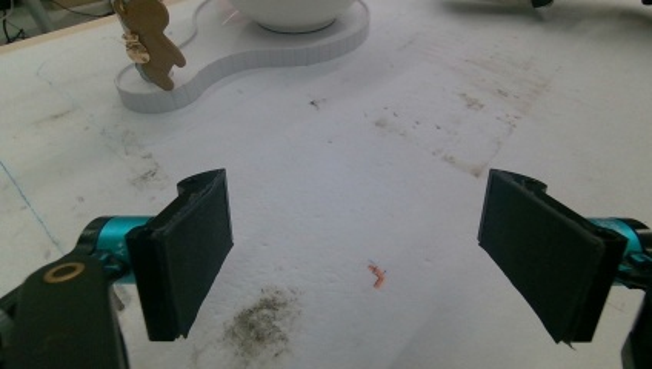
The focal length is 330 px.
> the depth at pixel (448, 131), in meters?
0.227m
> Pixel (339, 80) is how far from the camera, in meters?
0.272m
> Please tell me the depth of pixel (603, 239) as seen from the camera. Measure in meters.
0.065m
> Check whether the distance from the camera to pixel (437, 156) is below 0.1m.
no
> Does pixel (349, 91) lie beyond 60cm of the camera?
no
